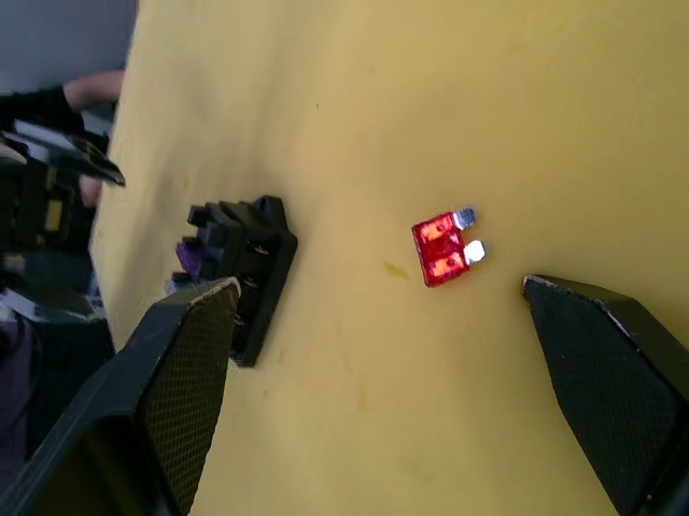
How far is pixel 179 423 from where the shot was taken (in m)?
0.066

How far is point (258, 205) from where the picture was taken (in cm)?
17.9

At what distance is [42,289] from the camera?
8.84 inches

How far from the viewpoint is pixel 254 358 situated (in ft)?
0.597

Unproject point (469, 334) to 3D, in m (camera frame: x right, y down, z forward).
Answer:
(0.032, 0.020, 0.108)

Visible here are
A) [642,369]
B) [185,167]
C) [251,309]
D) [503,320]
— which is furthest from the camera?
[185,167]

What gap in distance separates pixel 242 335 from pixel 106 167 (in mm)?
108

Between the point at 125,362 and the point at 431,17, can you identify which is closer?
the point at 125,362

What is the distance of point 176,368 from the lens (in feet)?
0.212

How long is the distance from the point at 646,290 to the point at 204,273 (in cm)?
13.9

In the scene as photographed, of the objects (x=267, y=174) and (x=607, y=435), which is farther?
(x=267, y=174)

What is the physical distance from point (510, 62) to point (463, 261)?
0.051m

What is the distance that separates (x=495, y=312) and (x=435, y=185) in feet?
0.126

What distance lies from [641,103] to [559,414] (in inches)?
2.62

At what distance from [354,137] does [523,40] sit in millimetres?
61

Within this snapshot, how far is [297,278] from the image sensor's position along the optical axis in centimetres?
16.7

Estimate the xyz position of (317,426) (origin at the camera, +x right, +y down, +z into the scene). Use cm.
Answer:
(-0.9, 5.9, 14.8)

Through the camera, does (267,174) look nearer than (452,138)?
No

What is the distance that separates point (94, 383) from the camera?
0.061 metres

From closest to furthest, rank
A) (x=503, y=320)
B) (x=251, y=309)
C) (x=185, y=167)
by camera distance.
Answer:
(x=503, y=320)
(x=251, y=309)
(x=185, y=167)

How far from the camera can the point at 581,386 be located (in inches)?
3.05

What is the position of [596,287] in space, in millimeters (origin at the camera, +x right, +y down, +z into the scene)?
(52, 6, 86)

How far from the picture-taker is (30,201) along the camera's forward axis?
22.2cm
